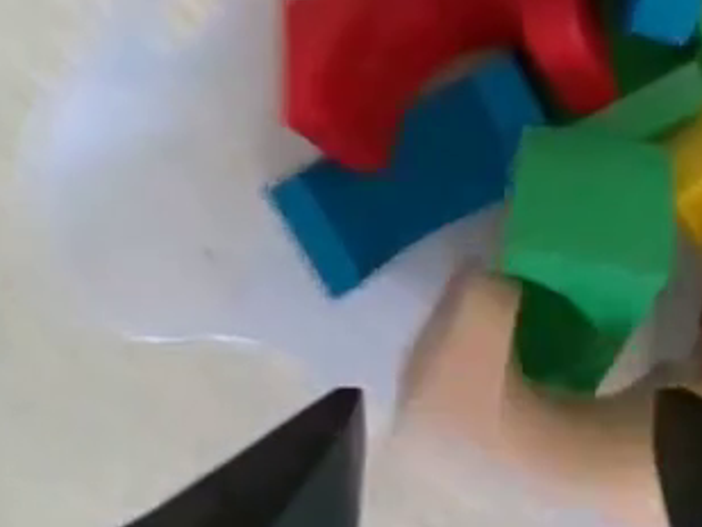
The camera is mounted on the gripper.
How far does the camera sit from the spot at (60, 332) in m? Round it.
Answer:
0.23
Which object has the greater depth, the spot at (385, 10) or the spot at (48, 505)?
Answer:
spot at (48, 505)
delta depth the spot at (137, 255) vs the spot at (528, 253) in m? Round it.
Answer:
0.09
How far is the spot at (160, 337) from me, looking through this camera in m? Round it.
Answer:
0.22
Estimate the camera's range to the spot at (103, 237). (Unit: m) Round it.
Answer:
0.21
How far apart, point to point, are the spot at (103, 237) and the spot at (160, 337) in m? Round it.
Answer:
0.03
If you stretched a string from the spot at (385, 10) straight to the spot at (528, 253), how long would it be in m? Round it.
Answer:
0.05
